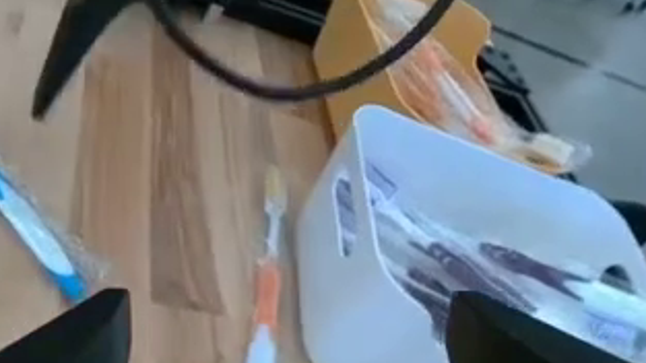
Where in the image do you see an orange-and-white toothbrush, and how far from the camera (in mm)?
[265, 343], 329 mm

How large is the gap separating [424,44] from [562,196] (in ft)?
0.455

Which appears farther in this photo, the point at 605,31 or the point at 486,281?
the point at 605,31

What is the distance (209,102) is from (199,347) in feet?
0.634

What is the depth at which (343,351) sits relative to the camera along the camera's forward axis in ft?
1.072

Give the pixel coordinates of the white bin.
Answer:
(473, 275)

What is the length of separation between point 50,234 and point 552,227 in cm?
30.8

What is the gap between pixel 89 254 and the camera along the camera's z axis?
1.019ft

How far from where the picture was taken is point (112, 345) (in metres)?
0.090

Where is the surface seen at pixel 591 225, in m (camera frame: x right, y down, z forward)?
(0.166, 0.028, 0.447)

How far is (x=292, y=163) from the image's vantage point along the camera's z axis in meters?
0.453

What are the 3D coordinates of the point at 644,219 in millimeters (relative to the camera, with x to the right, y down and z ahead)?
(259, 32, 586)

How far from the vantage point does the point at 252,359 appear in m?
0.321

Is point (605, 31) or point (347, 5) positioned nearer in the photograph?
point (347, 5)

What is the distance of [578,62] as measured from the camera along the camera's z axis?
3.885 metres

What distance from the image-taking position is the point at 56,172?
0.342 m

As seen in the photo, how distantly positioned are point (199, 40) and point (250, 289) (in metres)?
0.224

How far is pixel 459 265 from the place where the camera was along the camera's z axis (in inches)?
14.73

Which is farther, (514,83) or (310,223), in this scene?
(514,83)
